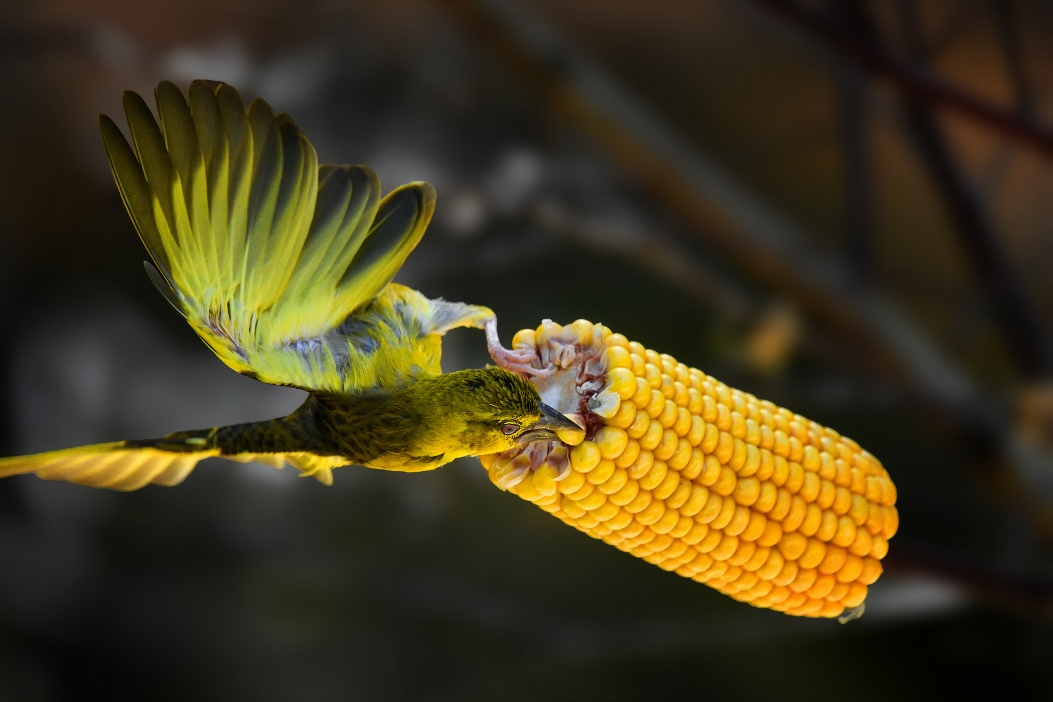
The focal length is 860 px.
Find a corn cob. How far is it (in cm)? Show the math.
Location: (701, 475)
Opposite edges: (515, 348), (878, 563)
Apparent size = sqrt((878 - 515)^2 + (563 - 348)^2) = 422 px
Actual size: about 10.5 cm
Distance from the camera = focal length * actual size / apparent size = 860 * 10.5 / 422 = 21.4 cm
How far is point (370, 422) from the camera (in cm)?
19.1
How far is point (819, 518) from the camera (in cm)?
22.8
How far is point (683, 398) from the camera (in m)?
0.21
